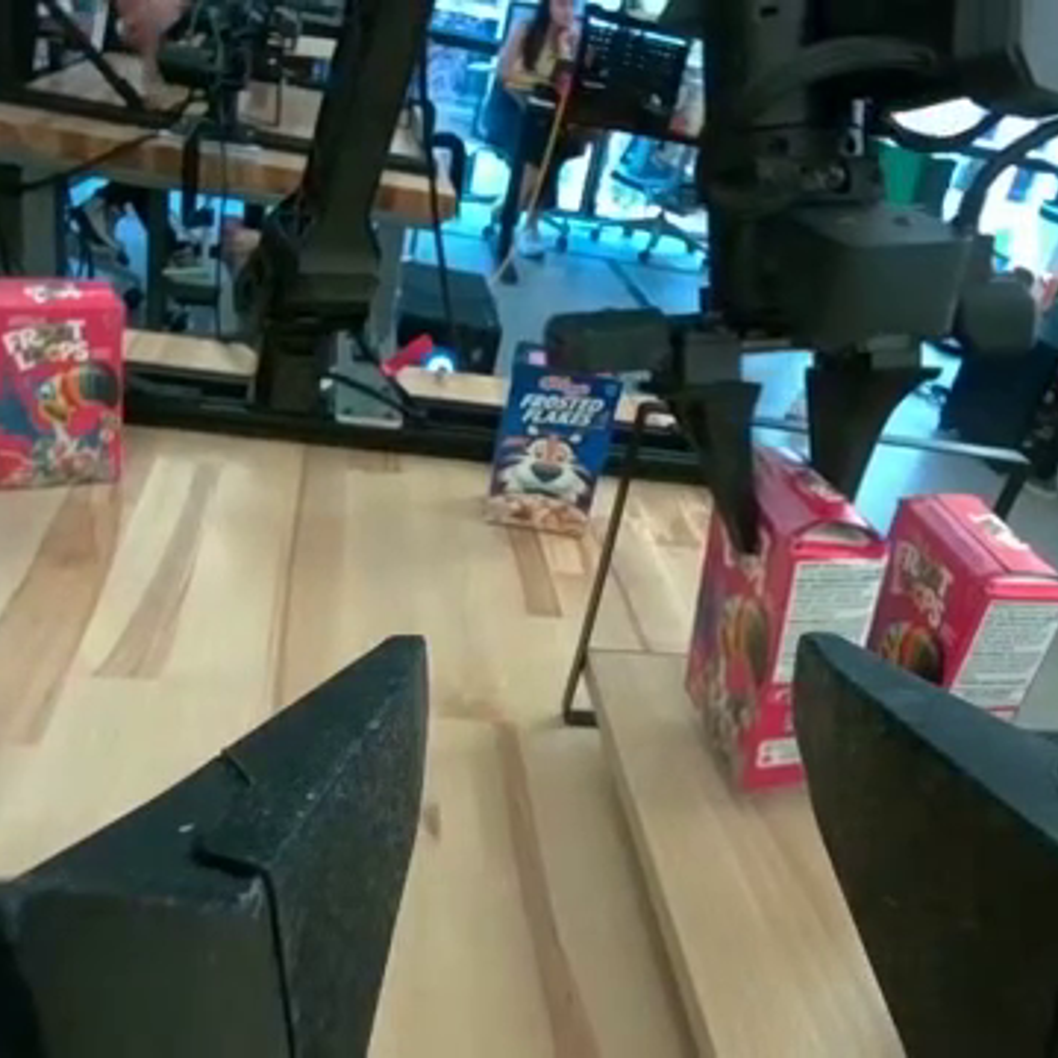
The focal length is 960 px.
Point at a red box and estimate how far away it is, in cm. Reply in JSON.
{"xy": [51, 318], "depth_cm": 55.0}
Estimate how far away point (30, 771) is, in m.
0.40
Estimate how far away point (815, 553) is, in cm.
34.9
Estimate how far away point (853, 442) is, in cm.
37.7
